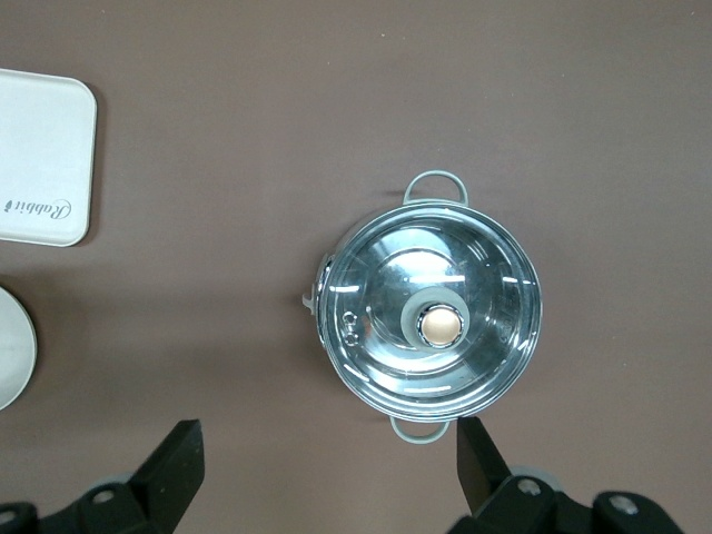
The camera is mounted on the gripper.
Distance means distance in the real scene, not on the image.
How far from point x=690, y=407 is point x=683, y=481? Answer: Roughly 4.4 inches in a straight line.
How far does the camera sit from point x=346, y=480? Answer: The depth is 24.5 inches.
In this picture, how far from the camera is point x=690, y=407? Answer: Around 24.6 inches.
